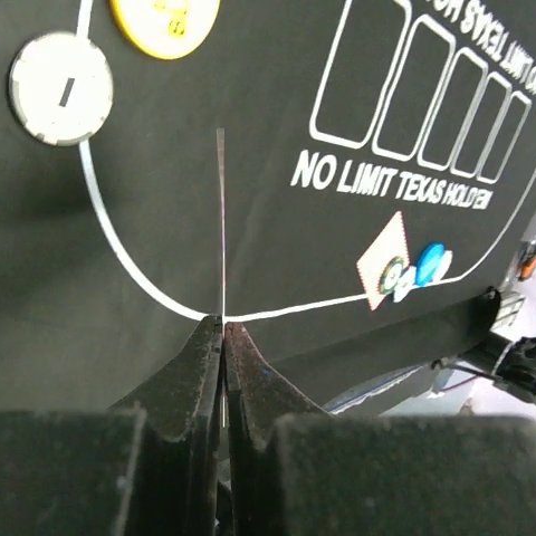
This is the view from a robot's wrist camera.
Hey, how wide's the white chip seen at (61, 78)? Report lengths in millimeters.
39 millimeters
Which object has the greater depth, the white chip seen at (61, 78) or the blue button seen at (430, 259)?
The blue button
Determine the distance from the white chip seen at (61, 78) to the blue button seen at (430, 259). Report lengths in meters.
0.432 meters
